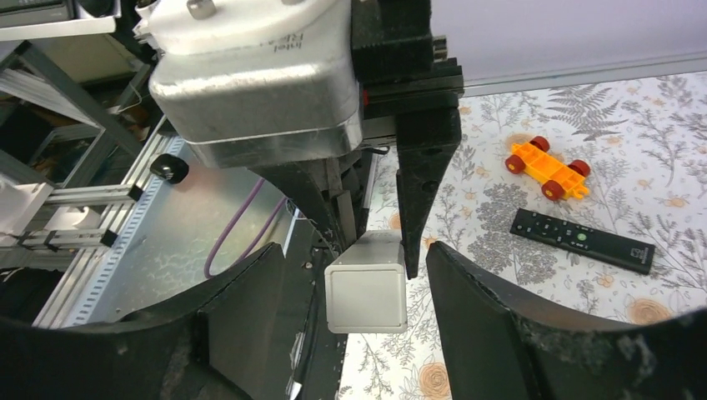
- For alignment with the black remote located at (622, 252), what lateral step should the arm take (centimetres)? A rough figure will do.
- For the fingers to line up with the black remote located at (622, 252), the hand should shift 31 centimetres right.
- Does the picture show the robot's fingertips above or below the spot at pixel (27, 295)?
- In the picture, the robot's fingertips are above the spot at pixel (27, 295).
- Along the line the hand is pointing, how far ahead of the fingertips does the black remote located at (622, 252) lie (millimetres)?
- Moving straight along its axis, the tool tip reaches the level of the black remote located at (622, 252) after 140 millimetres.
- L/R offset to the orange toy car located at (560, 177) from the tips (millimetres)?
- The side offset from the fingertips to the orange toy car located at (560, 177) works out to 271 millimetres right.
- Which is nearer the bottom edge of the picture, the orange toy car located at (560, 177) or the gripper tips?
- The gripper tips are nearer the bottom of the picture than the orange toy car located at (560, 177).
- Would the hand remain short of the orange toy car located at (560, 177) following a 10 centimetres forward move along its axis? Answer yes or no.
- Yes.
